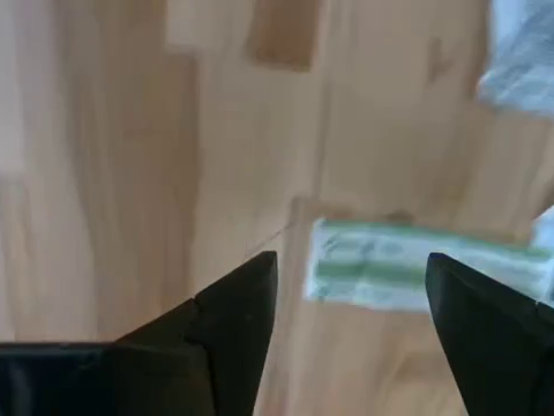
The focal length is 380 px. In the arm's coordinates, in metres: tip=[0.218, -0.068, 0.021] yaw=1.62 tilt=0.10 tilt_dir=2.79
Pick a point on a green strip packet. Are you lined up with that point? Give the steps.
Green strip packet: pixel (412, 268)
Where the gripper would land: (347, 248)
Error right in the image ≈ 0.024 m
Error up in the image ≈ -0.008 m
Image right, in the arm's axes = (cos(yaw), sin(yaw)) = (cos(1.62), sin(1.62)) = (-0.049, 0.999)
Image up, in the arm's axes = (-sin(yaw), cos(yaw)) = (-0.999, -0.049)
Move = error right · image right + error up · image up = 0.024 · (-0.049, 0.999) + (-0.008) · (-0.999, -0.049) = (0.007, 0.024) m
New position = tip + move = (0.218, -0.068) + (0.007, 0.024) = (0.225, -0.044) m
Distance to move = √(0.007² + 0.024²) = 0.025 m
Lined up (within 0.02 m)? 0.025 ≥ 0.02, so no
